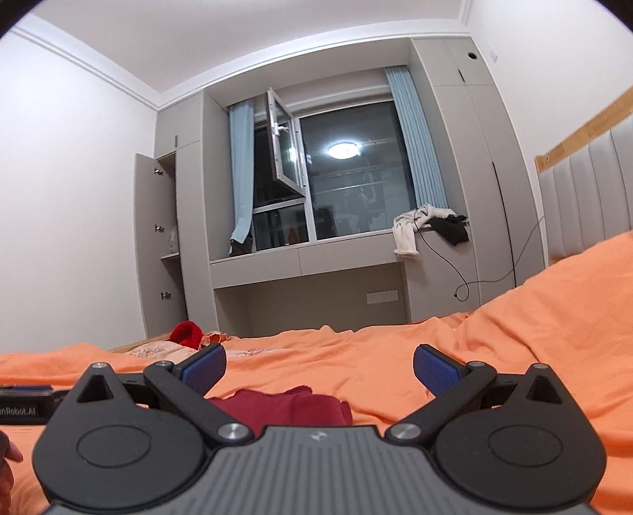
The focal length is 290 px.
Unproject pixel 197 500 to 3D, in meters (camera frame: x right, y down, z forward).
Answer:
(-0.023, 0.041, 0.038)

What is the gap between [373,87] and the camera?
93.88 inches

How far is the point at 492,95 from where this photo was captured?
1618 millimetres

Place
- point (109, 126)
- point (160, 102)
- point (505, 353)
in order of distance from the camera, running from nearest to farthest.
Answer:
point (505, 353), point (109, 126), point (160, 102)

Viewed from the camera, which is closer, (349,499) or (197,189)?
(349,499)

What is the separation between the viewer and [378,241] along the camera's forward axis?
1.848 m

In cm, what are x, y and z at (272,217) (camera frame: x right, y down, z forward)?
(-47.0, -56.8, 279.5)

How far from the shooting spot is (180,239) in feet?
7.047

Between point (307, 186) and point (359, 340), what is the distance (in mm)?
1852

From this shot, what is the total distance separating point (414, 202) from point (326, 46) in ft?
5.389

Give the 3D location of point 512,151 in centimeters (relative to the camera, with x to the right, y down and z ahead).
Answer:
(135.8, -88.0, 161.2)

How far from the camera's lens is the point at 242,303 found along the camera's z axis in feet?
8.168

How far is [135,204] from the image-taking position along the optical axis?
1998 mm

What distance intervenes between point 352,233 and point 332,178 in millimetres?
581

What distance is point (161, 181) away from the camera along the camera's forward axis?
229.4 cm

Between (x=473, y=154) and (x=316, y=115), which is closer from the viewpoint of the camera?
(x=473, y=154)

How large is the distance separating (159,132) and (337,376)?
9.029 feet

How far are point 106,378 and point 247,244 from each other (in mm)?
2331

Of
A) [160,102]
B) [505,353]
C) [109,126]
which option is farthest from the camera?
[160,102]

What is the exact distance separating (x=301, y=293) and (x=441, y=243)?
125.4 cm

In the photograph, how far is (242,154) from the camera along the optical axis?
2.476 metres

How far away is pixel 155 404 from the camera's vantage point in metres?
0.078

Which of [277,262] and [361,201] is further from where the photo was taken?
[361,201]
